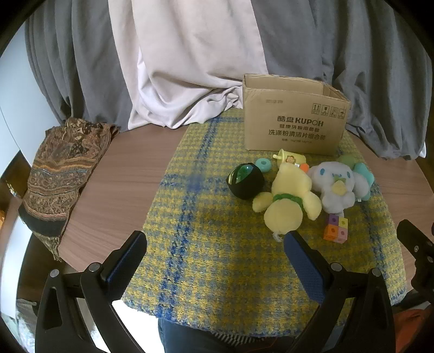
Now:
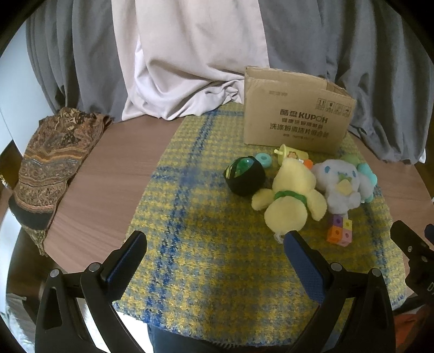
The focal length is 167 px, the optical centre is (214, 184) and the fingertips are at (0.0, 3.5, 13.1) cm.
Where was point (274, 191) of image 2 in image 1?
[273, 194]
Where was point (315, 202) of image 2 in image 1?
[310, 203]
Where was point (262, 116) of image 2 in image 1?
[261, 123]
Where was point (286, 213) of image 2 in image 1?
[283, 214]
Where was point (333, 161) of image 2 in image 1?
[328, 163]
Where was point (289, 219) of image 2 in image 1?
[286, 220]
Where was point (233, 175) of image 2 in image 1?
[235, 181]
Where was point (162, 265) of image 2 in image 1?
[173, 264]
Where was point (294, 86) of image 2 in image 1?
[289, 94]
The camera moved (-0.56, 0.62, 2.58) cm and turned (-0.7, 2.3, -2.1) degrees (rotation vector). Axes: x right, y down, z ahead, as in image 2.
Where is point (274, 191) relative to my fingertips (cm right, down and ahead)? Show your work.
Match in image 1: (273, 194)
Lens distortion: small
With the camera's turn undone = (273, 194) rotated by (0.7, -2.3, 2.1) degrees = (265, 194)
Disparity in x = 265 - 274 = -9 px, too small to triangulate
Depth ~ 24.1 cm
Right of the camera ~ 9.0 cm
Down from the camera ~ 1.1 cm
Offset = (right, down, depth) - fingertips = (9.0, 1.1, 24.1) - (0.0, 3.5, 13.1) = (9.0, -2.4, 11.0) cm
Between the fingers? no
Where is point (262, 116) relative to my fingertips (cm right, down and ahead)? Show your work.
Match in image 1: (261, 123)
Lens distortion: small
With the camera's turn undone = (261, 123) rotated by (0.7, -2.3, 2.1) degrees = (256, 123)
Disparity in y = 123 - 116 = 7 px, too small to triangulate
Depth ~ 29.6 cm
Right of the camera ~ 9.3 cm
Down from the camera ~ -13.1 cm
Offset = (right, down, depth) - fingertips = (9.3, -13.1, 29.6) - (0.0, 3.5, 13.1) = (9.3, -16.6, 16.5) cm
Between the fingers? no
